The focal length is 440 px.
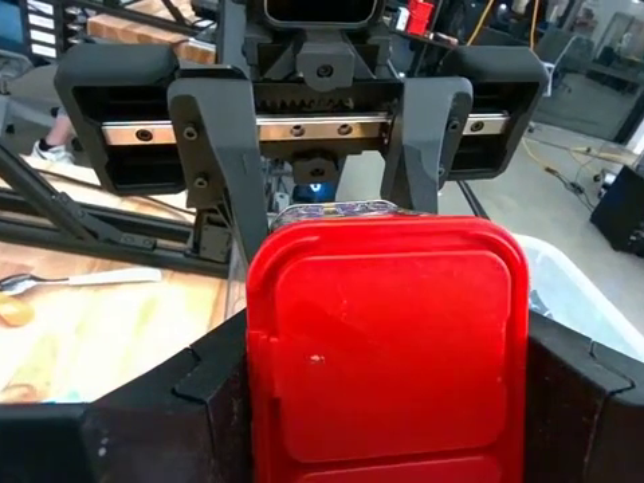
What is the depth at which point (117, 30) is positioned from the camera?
1.308 metres

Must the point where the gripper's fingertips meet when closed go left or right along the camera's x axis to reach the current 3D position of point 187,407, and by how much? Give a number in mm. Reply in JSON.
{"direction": "left", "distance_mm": 33}

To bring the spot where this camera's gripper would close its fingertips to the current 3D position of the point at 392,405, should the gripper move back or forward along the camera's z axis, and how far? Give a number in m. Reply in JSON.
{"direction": "back", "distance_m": 0.035}

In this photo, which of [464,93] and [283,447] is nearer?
[283,447]

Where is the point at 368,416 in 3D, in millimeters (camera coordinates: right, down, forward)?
(8, 30, 74)

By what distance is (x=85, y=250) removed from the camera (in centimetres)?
49.0

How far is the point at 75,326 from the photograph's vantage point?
0.417 metres

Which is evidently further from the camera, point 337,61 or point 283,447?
point 337,61

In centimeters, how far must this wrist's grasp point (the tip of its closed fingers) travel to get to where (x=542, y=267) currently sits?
41.3

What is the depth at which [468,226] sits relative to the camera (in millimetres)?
72

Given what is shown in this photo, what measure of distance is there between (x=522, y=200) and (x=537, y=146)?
152.5cm

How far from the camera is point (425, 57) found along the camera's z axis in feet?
12.443

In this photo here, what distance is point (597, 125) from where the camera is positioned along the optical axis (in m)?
4.898

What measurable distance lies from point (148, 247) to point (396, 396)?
469 mm

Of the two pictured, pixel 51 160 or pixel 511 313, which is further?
pixel 51 160

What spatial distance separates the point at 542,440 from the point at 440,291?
0.032 metres

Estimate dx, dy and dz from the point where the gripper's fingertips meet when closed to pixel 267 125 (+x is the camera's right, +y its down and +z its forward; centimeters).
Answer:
(-3.8, -6.5, 7.0)

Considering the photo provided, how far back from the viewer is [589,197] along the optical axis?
141.04 inches

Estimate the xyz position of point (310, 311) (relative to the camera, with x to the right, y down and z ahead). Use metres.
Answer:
(-0.002, 0.011, 0.072)

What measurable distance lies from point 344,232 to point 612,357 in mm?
47

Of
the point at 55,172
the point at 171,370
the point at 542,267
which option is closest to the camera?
the point at 171,370

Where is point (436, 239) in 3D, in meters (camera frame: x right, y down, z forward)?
(0.019, 0.000, 0.072)

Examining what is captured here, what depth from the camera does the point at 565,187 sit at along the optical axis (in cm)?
392.6

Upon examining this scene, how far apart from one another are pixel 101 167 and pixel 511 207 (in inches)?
133.25

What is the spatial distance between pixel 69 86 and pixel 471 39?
14.996 ft

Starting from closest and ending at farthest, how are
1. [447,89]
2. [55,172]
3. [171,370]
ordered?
1. [171,370]
2. [447,89]
3. [55,172]

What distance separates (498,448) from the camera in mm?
77
